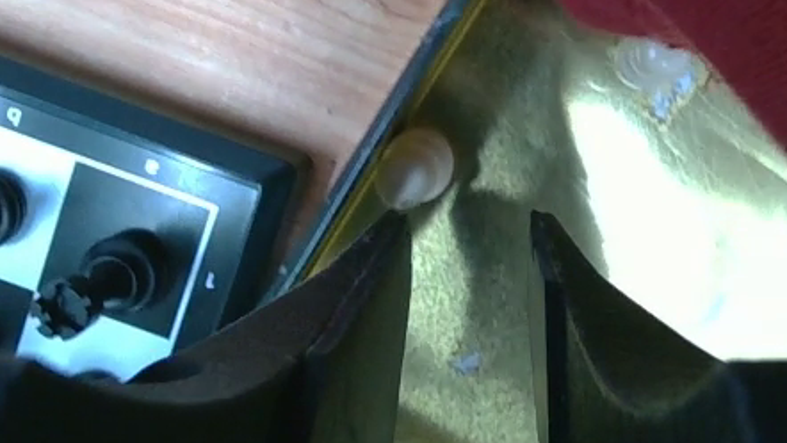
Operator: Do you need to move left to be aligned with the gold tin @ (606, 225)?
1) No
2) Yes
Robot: 1
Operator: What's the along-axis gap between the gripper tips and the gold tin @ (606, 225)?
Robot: 17 mm
